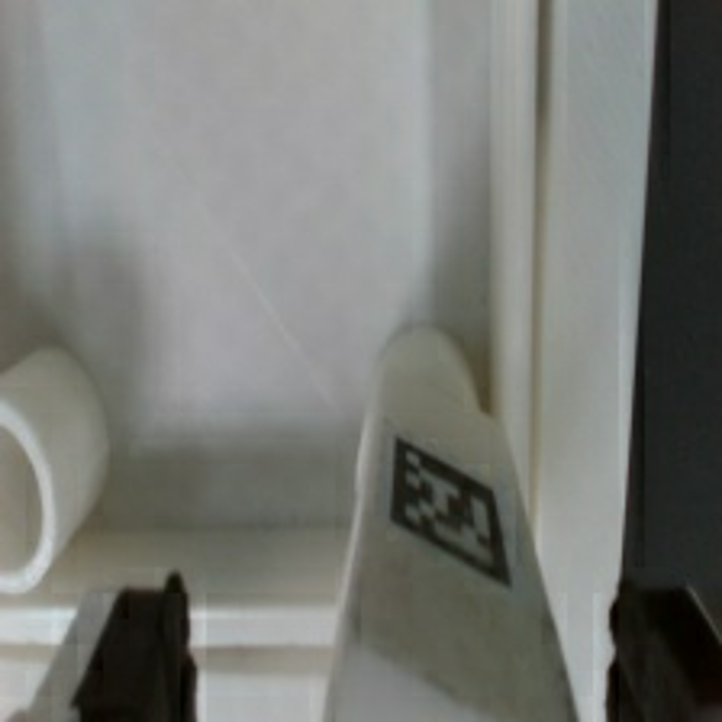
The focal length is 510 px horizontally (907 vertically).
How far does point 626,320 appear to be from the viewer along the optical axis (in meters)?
0.114

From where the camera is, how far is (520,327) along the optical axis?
11.7cm

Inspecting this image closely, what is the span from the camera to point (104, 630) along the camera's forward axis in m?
0.074

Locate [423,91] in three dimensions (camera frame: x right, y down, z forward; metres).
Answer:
(0.015, -0.039, 0.135)

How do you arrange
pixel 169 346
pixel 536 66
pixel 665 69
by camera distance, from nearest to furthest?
pixel 536 66 → pixel 665 69 → pixel 169 346

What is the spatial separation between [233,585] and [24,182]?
0.091 metres

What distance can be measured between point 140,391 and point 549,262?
0.120 m

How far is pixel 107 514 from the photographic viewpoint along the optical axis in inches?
6.46

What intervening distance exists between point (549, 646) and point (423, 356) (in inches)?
2.71

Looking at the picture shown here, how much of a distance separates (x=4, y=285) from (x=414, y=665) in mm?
151

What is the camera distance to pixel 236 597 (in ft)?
0.453

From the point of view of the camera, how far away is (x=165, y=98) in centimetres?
14.2

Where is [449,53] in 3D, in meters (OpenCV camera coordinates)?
(0.022, -0.044, 0.133)

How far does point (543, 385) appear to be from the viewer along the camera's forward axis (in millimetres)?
118

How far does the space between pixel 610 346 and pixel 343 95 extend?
0.248ft

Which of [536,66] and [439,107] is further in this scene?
[439,107]

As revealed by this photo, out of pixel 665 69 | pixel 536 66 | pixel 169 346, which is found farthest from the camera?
pixel 169 346

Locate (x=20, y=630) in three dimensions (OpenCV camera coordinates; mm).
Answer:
(-98, 44, 145)

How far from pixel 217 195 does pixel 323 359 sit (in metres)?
0.040

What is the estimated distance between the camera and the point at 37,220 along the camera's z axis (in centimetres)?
15.1

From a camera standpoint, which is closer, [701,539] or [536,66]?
[536,66]

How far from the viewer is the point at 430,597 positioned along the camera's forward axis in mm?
74

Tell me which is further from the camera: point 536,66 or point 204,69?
point 204,69
